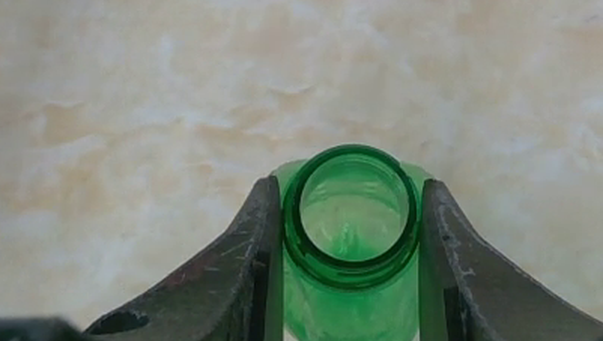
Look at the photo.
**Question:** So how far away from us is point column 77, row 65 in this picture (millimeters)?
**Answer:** Around 427 mm.

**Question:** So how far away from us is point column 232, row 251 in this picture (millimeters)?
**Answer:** Around 104 mm.

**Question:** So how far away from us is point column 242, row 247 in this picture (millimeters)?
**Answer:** Around 105 mm.

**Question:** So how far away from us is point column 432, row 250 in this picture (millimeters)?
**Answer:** Around 106 mm.

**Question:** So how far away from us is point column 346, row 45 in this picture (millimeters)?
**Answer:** Around 364 mm.

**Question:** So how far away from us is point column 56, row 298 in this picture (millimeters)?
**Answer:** Around 380 mm.

